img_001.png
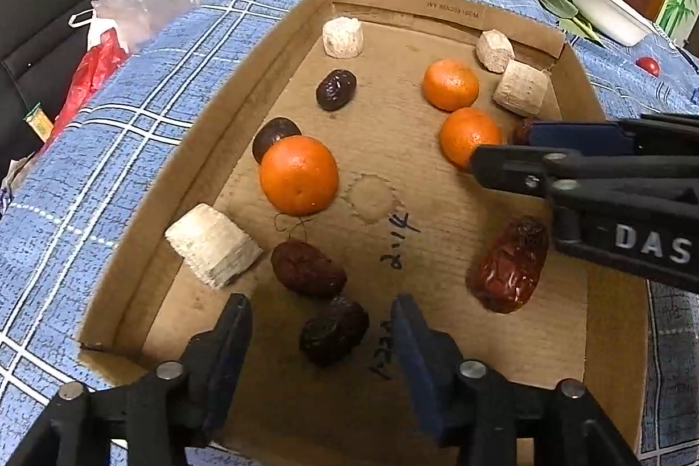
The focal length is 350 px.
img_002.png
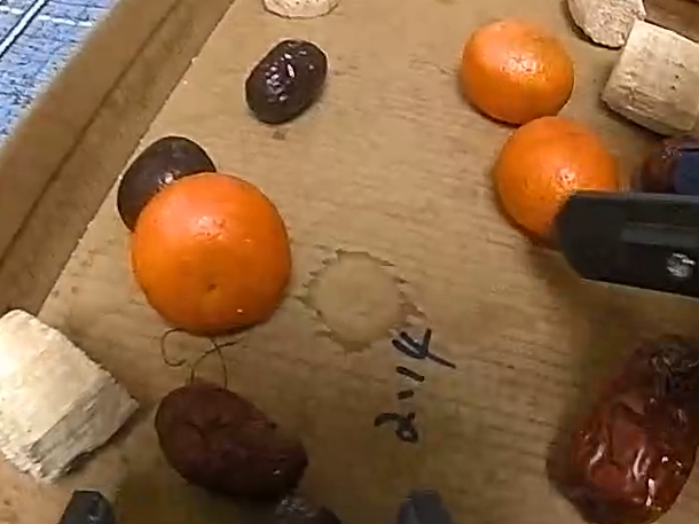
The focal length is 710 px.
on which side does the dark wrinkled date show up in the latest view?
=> right
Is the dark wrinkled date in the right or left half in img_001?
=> right
